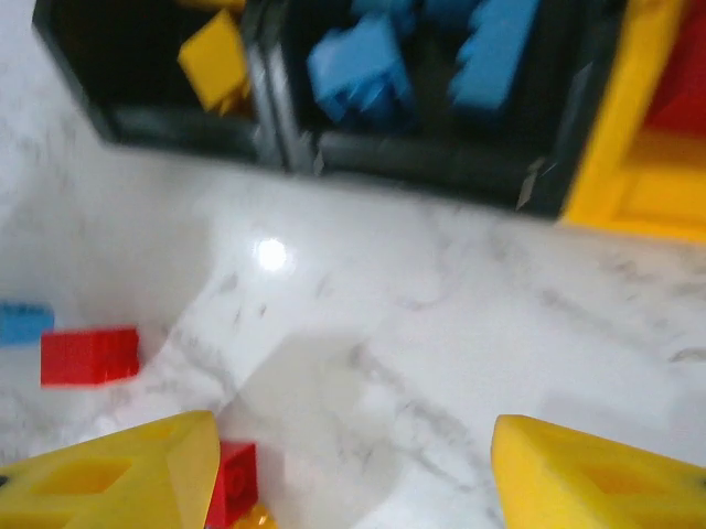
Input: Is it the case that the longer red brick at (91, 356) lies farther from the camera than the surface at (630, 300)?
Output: Yes
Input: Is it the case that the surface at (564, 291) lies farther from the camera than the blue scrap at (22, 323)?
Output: No
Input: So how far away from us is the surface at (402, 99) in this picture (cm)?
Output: Roughly 18.7 centimetres.
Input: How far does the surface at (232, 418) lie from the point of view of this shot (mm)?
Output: The depth is 242 millimetres.
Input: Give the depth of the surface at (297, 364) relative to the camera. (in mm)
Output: About 233 millimetres from the camera.
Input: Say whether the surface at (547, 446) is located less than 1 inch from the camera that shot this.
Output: No
